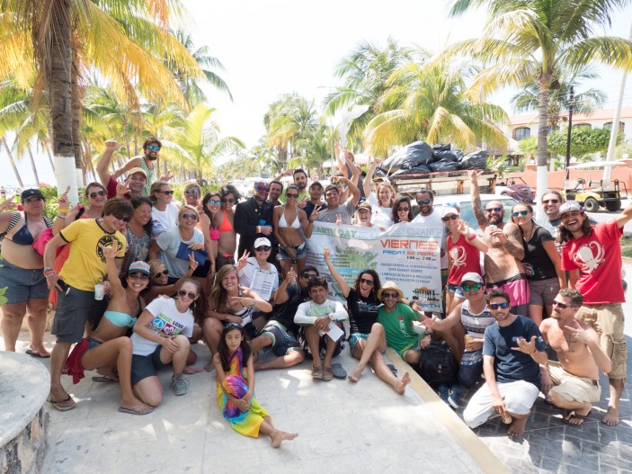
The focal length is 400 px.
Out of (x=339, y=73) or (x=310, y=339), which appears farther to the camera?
(x=339, y=73)

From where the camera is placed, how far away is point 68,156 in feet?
22.6

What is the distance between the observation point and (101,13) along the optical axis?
8.10 m

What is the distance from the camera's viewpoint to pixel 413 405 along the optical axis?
376 centimetres

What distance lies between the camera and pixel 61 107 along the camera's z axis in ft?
22.3

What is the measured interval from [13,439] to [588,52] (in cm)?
1562

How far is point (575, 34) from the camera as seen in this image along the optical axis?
1221cm

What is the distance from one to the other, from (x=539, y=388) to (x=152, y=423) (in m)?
3.70

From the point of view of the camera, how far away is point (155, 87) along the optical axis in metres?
9.21

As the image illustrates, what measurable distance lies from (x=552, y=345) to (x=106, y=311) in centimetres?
437

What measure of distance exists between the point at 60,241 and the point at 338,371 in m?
3.05

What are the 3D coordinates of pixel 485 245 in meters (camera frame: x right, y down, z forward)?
(2.00, 0.11, 4.74)

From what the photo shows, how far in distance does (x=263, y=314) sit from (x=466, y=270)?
2.54 meters

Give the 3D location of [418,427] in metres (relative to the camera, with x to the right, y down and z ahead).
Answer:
(0.89, 1.64, 3.41)

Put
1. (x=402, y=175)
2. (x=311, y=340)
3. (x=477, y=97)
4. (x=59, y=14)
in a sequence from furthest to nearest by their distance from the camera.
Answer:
(x=477, y=97)
(x=402, y=175)
(x=59, y=14)
(x=311, y=340)

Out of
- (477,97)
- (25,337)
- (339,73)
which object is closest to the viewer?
(25,337)

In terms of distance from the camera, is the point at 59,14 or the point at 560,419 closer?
the point at 560,419

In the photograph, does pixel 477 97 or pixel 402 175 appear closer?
pixel 402 175

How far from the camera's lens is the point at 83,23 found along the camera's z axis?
808 centimetres

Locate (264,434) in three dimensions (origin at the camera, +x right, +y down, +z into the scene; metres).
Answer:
(-0.43, 1.65, 3.32)

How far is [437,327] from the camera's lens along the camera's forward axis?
466cm

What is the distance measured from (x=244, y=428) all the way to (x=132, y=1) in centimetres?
1022

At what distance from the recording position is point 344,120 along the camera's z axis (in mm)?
7956
